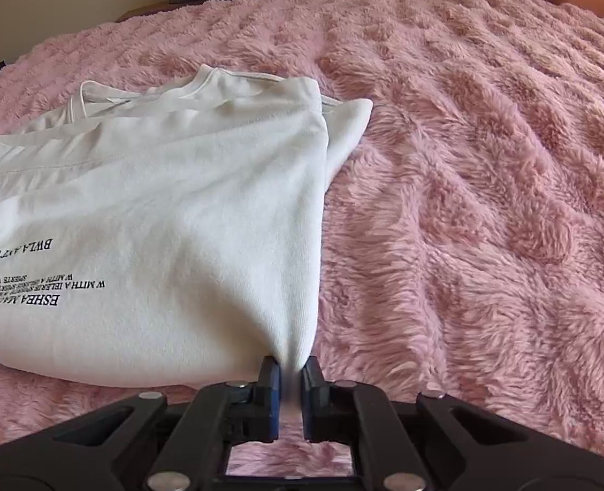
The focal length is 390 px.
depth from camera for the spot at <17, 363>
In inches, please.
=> 7.0 inches
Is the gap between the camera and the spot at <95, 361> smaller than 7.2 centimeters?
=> No
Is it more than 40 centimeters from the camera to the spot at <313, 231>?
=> No
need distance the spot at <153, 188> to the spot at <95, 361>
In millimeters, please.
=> 109 millimeters
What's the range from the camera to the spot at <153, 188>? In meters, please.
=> 0.224 meters
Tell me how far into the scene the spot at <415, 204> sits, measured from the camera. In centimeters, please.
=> 23.8 centimeters
